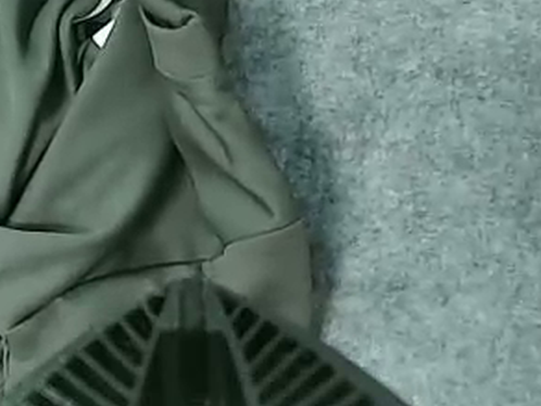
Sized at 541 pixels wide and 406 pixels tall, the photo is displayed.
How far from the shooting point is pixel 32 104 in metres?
0.282

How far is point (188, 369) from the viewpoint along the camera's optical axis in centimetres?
11.8

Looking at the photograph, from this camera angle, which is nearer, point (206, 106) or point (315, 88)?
point (206, 106)

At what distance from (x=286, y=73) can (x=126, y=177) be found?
0.236ft

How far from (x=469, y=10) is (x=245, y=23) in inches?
3.28

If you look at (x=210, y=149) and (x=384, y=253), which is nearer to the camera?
(x=210, y=149)

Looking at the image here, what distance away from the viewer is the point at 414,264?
0.980ft

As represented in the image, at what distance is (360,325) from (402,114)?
7.7 cm

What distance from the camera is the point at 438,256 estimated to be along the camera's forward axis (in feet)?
0.977

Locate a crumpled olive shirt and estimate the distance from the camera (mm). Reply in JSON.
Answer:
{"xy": [32, 141], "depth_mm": 286}

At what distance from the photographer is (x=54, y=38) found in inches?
11.36

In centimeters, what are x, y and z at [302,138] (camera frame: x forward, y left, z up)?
(30.8, -1.2, 2.4)

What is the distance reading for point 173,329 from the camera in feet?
0.389

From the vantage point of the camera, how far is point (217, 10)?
29.7cm

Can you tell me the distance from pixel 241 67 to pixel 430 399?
5.41 inches

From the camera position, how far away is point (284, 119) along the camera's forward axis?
12.20 inches

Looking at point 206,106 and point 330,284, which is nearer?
point 206,106

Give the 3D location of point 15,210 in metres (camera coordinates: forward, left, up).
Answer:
(0.291, 0.089, -0.003)
